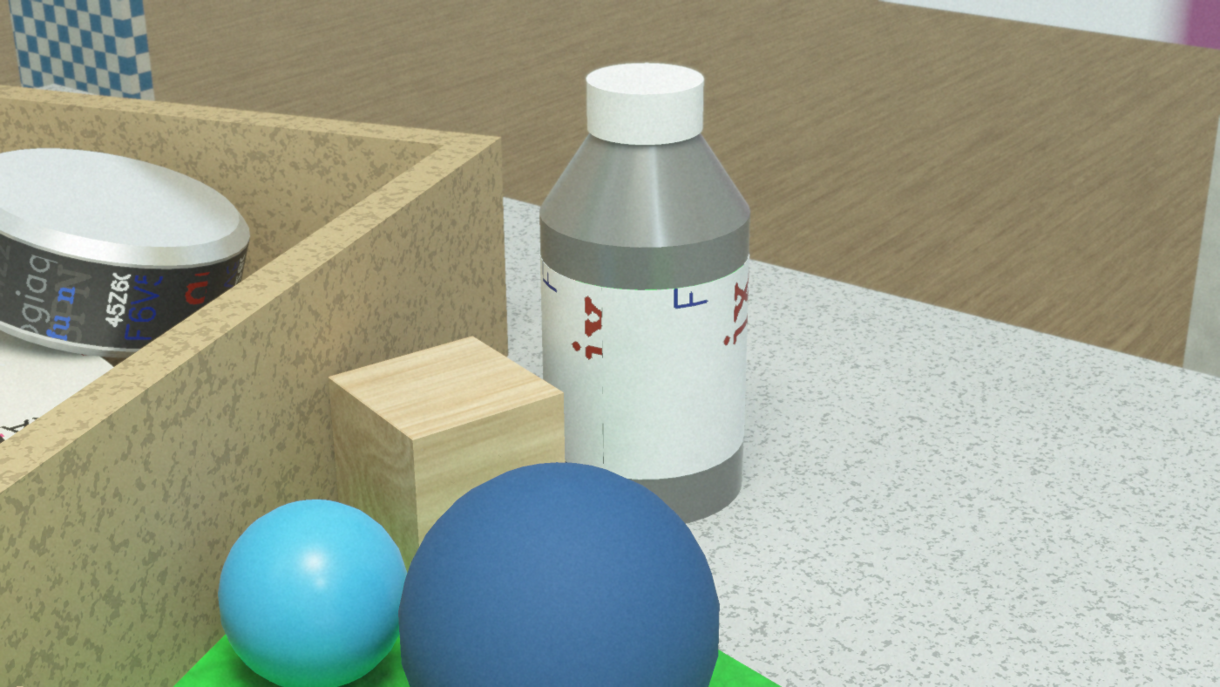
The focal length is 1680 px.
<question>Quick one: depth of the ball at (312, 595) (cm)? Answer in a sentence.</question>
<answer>It's about 36.2 cm away.</answer>
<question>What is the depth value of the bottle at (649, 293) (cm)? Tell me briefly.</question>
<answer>42.6 cm from the camera.</answer>
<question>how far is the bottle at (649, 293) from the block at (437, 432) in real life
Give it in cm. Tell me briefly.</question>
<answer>Around 6.5 cm, point to point.</answer>
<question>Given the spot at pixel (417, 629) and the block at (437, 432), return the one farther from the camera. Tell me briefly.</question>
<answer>The block at (437, 432), I'd say.</answer>
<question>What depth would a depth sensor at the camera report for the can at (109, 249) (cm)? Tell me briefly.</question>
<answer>Looks like 46.8 cm.</answer>
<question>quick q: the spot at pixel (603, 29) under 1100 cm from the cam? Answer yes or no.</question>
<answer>Yes.</answer>
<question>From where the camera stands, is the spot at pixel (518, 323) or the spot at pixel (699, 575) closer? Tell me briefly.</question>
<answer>the spot at pixel (699, 575)</answer>
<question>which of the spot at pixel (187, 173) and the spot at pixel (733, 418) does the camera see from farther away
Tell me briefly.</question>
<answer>The spot at pixel (187, 173), I'd say.</answer>
